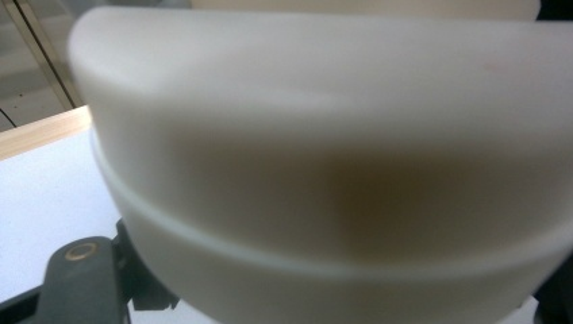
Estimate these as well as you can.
nearer item, the spot at pixel (19, 164) vs the spot at pixel (20, 267)	the spot at pixel (20, 267)
the spot at pixel (49, 235) camera depth	16 cm
the spot at pixel (20, 267) / the spot at pixel (75, 212) distance	4 cm
the spot at pixel (39, 240) depth estimate	15 cm
